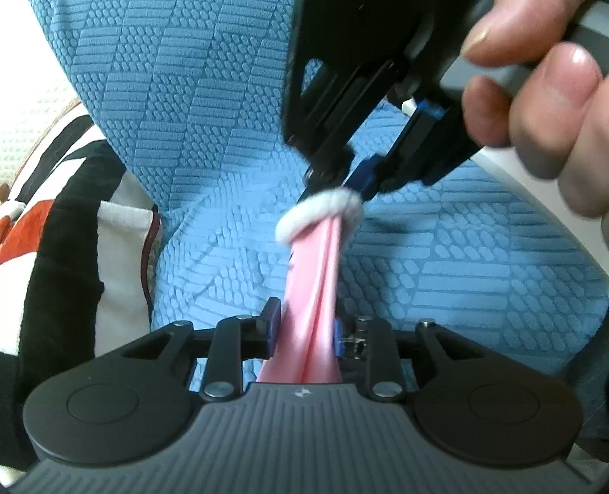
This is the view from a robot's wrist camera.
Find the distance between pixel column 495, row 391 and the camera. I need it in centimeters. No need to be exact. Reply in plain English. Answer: Measured from the camera, pixel column 495, row 391 is 5 centimeters away.
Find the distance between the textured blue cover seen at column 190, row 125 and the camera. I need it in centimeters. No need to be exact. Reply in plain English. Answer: Measured from the camera, the textured blue cover seen at column 190, row 125 is 33 centimeters away.
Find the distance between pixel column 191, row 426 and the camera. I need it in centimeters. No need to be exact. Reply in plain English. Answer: Measured from the camera, pixel column 191, row 426 is 5 centimeters away.
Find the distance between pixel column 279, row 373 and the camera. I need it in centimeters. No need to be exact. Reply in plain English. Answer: Measured from the camera, pixel column 279, row 373 is 11 centimeters away.
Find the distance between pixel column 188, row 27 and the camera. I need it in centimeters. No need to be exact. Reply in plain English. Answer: Measured from the camera, pixel column 188, row 27 is 25 centimeters away.
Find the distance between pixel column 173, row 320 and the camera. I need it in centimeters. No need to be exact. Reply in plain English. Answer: Measured from the camera, pixel column 173, row 320 is 25 centimeters away.
